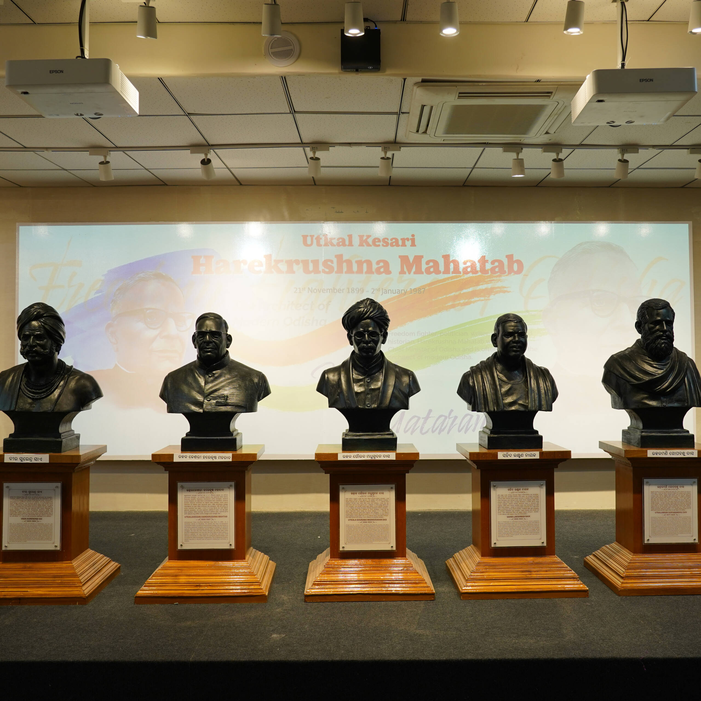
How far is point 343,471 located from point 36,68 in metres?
2.51

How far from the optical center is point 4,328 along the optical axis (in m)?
5.30

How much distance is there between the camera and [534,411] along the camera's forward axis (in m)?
3.42

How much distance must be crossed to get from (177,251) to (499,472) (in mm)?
3422

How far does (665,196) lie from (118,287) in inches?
199

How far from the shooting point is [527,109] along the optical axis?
3.81 meters

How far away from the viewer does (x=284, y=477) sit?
17.3ft

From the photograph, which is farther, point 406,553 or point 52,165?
point 52,165

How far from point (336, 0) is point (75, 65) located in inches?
56.2

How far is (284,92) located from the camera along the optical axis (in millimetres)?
3633

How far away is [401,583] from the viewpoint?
3262 mm

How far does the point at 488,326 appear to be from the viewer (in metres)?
5.24

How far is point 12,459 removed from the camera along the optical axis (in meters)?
3.23

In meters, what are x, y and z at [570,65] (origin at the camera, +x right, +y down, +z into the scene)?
(1.31, -1.69, 3.47)

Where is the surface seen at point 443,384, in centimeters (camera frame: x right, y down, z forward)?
(83, 30, 522)

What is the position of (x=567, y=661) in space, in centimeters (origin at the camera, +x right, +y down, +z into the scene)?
(95, 135, 254)

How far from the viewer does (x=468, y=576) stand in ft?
10.9

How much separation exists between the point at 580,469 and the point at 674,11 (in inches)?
142

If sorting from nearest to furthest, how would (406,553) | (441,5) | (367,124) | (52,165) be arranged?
(441,5) < (406,553) < (367,124) < (52,165)

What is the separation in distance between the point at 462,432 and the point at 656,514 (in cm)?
194

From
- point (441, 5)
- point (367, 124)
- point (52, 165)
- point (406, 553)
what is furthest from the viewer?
point (52, 165)

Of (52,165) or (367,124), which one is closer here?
(367,124)
